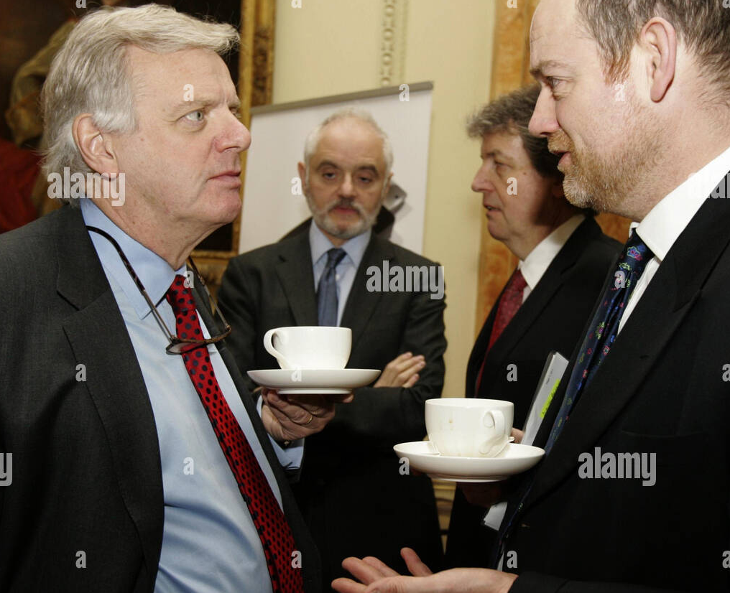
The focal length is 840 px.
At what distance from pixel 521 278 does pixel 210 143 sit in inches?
57.4

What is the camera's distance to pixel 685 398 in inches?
52.7

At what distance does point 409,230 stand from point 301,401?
263cm

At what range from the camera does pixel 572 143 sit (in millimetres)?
1697

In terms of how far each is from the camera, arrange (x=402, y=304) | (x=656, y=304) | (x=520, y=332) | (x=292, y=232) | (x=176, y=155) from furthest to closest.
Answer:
(x=292, y=232) > (x=402, y=304) > (x=520, y=332) > (x=176, y=155) > (x=656, y=304)

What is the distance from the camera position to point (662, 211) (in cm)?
156

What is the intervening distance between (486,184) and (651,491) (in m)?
1.95

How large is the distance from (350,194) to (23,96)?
110 inches

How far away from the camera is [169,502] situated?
64.1 inches

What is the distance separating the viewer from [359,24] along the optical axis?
5.09m

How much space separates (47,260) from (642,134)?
3.79 ft

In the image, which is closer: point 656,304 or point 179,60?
point 656,304

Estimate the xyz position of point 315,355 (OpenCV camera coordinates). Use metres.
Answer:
(-0.11, 0.13, 1.90)

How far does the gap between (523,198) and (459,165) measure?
6.75 ft

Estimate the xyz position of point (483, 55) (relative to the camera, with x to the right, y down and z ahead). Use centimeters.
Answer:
(71, -143, 499)

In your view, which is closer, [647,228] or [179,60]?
[647,228]

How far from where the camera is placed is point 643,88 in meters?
1.55

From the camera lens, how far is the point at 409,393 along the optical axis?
2997mm

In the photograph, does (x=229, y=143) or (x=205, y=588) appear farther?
(x=229, y=143)

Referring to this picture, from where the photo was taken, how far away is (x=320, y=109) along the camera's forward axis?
4637 mm

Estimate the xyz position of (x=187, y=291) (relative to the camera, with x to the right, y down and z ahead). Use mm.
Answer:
(-405, -10, 1943)

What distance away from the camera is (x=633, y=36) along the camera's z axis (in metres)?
1.55

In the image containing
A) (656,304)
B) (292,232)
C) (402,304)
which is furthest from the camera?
(292,232)
